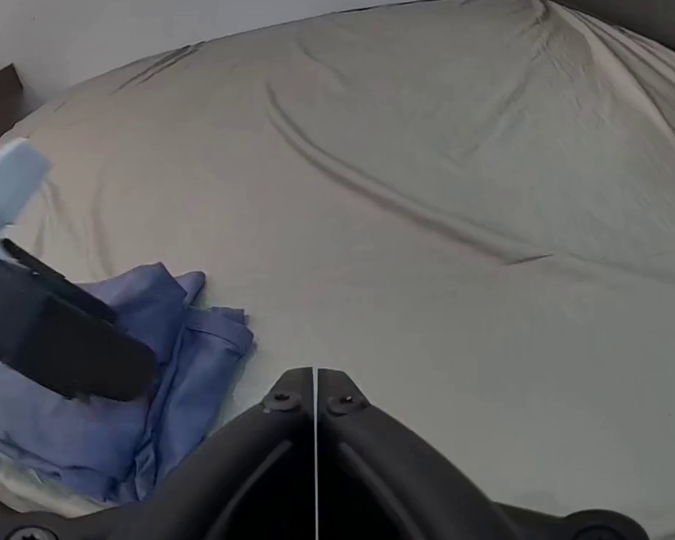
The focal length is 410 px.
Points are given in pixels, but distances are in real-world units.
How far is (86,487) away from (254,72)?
2.875 feet

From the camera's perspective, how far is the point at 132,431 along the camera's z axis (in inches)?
8.51

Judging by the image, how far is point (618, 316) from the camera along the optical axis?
24.3cm

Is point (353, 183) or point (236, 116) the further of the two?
point (236, 116)

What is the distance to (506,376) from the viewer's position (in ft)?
0.79

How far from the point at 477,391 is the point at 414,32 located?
86.7 centimetres

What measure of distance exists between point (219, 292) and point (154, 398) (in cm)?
12.3

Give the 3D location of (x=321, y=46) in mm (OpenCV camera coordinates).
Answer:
(-35, -536, 889)

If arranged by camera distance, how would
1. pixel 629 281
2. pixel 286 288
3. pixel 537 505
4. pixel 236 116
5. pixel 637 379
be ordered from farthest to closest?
pixel 236 116 → pixel 286 288 → pixel 629 281 → pixel 637 379 → pixel 537 505

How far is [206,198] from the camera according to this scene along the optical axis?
466 mm

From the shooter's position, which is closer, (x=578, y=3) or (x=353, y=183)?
(x=353, y=183)

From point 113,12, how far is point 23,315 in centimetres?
166.6

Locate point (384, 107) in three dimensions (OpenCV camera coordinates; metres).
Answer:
(0.069, -0.230, 0.552)

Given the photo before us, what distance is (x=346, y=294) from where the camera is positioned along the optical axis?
31.8 centimetres

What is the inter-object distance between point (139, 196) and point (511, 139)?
1.578 feet

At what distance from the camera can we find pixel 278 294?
1.087 feet

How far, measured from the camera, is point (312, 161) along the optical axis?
0.48m

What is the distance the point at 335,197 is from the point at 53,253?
0.37 metres

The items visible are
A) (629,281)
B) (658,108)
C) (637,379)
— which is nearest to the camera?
(637,379)

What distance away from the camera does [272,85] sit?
73.6 cm

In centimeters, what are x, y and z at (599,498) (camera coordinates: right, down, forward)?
(13.8, 12.7, 17.2)

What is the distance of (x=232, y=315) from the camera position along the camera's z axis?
31.0 centimetres
